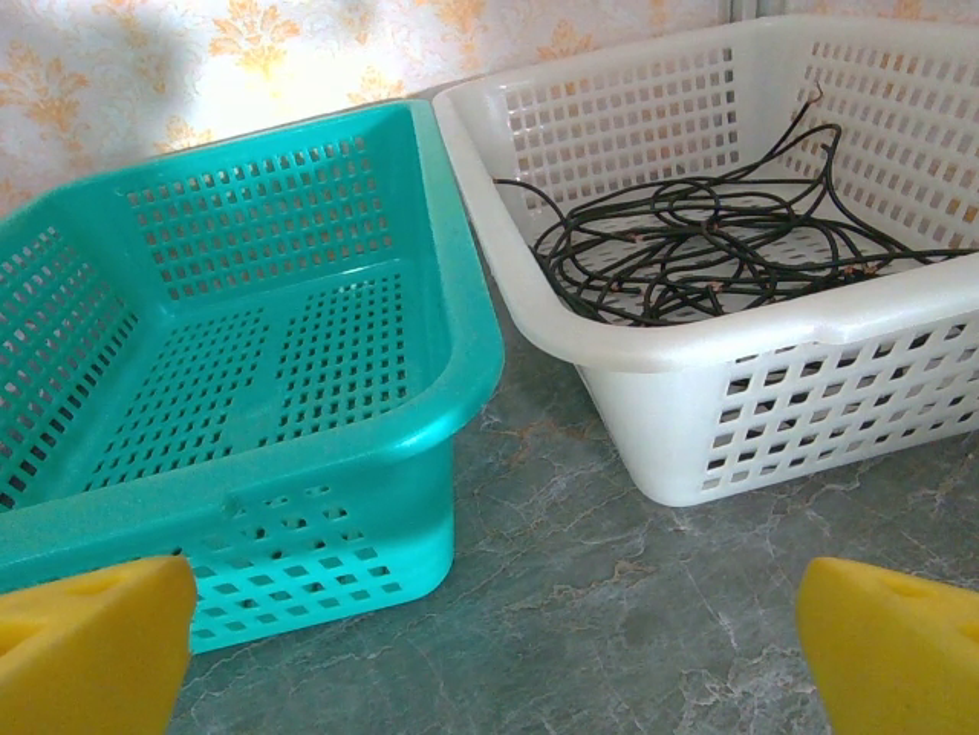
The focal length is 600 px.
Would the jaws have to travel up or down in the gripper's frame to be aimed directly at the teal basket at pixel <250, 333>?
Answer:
The gripper should go down.
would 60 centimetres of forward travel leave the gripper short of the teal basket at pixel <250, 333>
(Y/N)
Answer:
N
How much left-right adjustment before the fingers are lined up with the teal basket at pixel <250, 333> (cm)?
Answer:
That's 16.1 centimetres left.
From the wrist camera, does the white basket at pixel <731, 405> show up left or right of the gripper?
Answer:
Right.
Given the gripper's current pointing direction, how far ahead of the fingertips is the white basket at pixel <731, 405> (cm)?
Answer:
7.6 centimetres along the approach axis.
